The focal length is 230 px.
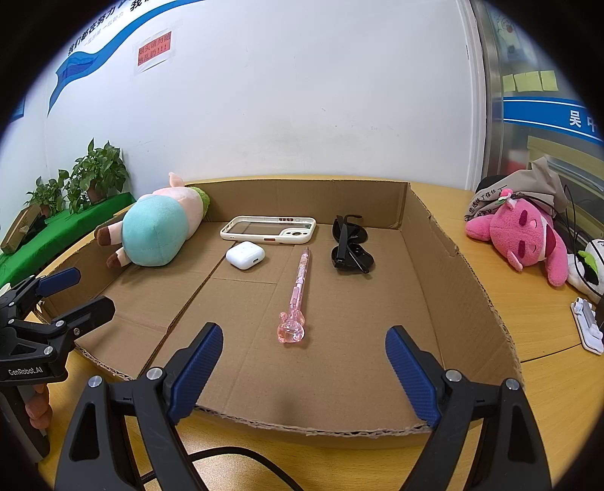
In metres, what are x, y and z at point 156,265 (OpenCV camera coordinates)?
(-0.208, 0.006, 0.280)

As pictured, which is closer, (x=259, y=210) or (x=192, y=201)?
(x=192, y=201)

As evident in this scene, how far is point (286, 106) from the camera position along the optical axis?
710mm

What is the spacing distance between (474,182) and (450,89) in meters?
0.394

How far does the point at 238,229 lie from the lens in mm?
378

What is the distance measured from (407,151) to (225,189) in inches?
27.17

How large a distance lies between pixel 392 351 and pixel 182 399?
9.2cm

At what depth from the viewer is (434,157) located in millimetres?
724

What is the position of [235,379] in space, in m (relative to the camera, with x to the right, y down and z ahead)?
(-0.054, 0.093, 0.159)

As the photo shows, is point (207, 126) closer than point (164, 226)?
No

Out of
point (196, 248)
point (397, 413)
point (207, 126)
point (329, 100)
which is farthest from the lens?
point (207, 126)

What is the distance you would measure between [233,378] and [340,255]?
0.179m

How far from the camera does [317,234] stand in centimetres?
36.3

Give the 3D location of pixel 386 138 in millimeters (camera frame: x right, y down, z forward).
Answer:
(300, -445, 725)

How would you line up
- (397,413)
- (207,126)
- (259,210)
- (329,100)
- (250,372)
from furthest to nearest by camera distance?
1. (207,126)
2. (329,100)
3. (259,210)
4. (250,372)
5. (397,413)

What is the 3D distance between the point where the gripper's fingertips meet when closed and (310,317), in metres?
0.090

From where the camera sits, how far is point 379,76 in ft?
1.957

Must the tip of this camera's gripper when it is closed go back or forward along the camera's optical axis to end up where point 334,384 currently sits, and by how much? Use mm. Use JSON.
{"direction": "forward", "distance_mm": 27}

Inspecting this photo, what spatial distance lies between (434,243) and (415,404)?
19.3 cm

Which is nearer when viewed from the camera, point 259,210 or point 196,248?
point 196,248

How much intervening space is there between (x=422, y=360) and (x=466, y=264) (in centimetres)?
11.7

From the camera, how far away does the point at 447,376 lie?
63mm

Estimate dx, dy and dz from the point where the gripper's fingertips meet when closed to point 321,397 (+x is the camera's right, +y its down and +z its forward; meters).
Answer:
(0.012, 0.062, 0.018)

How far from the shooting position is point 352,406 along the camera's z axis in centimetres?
13.9

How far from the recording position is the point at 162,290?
250mm

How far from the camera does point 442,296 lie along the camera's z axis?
0.626 ft

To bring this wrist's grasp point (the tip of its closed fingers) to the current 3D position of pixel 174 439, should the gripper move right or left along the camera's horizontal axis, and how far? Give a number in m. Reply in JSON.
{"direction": "left", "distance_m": 0.035}
